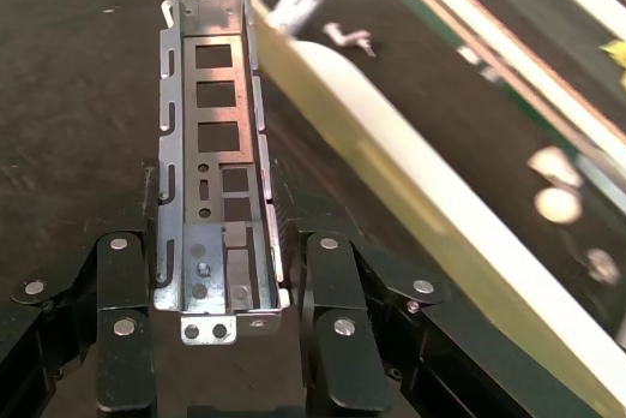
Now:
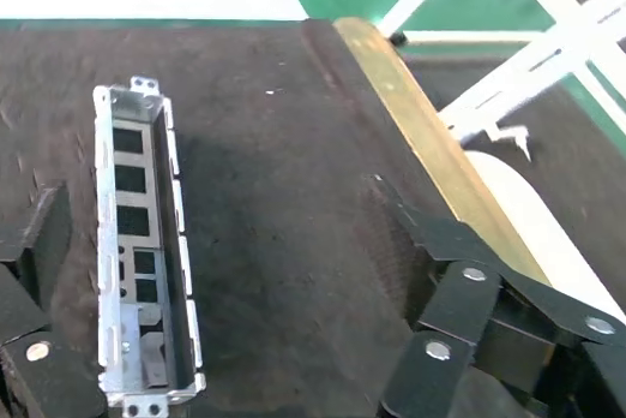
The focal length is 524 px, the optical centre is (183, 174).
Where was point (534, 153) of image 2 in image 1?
[376, 51]
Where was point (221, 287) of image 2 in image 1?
[94, 168]
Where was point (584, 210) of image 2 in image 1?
[423, 92]
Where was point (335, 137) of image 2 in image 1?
hidden
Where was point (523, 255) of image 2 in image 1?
[338, 106]
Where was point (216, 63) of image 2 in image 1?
out of view
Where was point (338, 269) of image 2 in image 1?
hidden
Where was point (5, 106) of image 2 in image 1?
out of view
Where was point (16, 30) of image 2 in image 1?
out of view
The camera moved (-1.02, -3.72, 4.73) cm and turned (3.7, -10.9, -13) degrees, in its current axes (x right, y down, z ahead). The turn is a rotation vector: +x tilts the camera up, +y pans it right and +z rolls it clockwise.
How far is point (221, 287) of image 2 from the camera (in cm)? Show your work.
In image 1: (94, 168)
Lens distortion: small
Corrected for the turn = (94, 168) rotated by (-3.7, 10.9, 13) degrees = (193, 193)
Disparity in y = 193 - 287 = -94 px
Pixels from centre = 193 - 174 = 19 px
Depth = (focal length × move down - pixels from centre × move ahead) / disparity = (524 × (-3.72) - 19 × 4.73) / (-94) = (-1949.28 - 89.87) / (-94) = -2039.15 / (-94) = 21.7 cm
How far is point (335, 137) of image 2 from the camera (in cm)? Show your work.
In image 1: hidden, so can't triangulate
Depth ≈ 28.7 cm
